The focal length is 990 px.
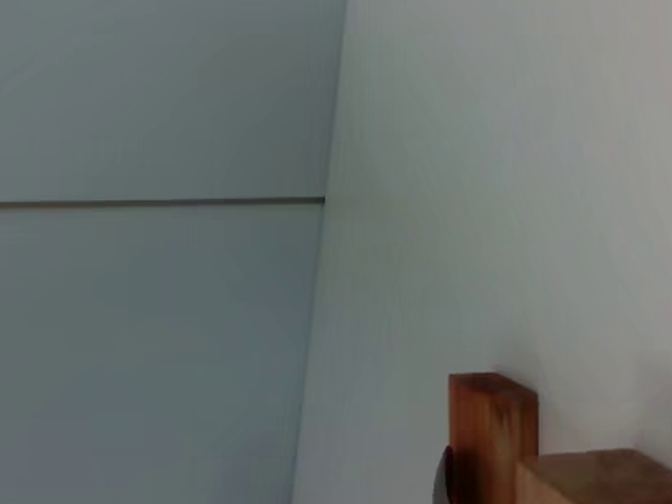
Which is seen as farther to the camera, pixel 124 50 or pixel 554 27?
pixel 124 50

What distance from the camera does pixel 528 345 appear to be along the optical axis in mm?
293

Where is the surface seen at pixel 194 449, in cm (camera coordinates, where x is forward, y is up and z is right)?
(58.2, -11.5, -8.2)

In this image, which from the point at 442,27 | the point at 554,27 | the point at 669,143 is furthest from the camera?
the point at 442,27

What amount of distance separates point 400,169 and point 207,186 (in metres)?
0.138

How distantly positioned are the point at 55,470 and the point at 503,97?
372 mm

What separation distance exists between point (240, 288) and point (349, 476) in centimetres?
11.9

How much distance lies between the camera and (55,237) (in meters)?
0.500

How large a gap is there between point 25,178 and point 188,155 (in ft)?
0.261

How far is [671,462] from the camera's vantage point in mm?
224

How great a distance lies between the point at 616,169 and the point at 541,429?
0.273ft

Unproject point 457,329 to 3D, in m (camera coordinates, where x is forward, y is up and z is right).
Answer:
(0.347, -0.027, 0.042)

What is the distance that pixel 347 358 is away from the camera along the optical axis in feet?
1.619

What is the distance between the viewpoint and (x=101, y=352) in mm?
537

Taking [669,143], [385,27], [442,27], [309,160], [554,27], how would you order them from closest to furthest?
[669,143]
[554,27]
[442,27]
[385,27]
[309,160]

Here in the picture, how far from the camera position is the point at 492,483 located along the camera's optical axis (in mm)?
281

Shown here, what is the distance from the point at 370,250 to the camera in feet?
1.475

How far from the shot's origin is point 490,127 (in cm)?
31.7

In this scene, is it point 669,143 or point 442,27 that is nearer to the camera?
point 669,143

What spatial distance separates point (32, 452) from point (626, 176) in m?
0.414

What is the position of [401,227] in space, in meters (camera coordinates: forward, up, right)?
(0.407, 0.010, 0.027)

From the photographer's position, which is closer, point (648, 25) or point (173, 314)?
point (648, 25)

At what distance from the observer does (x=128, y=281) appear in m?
0.522
